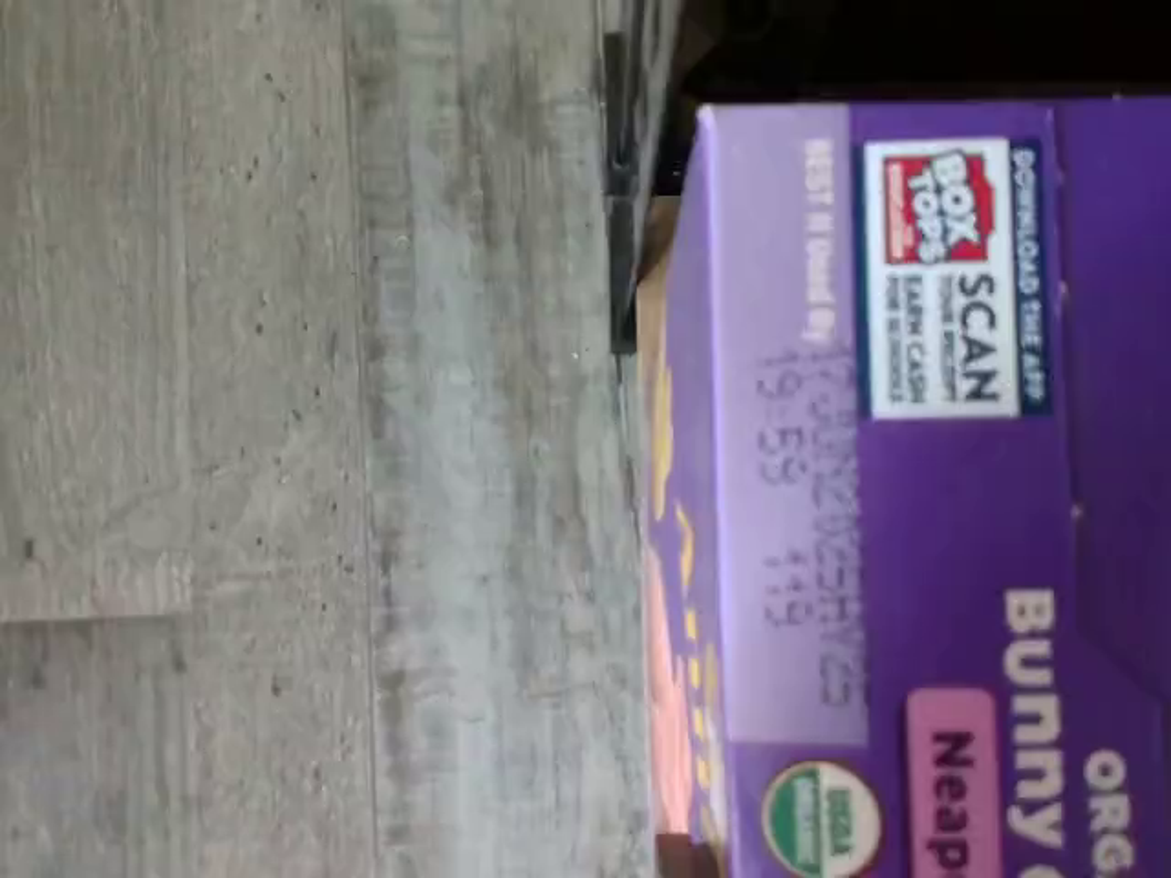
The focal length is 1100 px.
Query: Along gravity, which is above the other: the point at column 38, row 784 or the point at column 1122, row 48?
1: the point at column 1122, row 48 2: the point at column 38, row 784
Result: 1: the point at column 1122, row 48
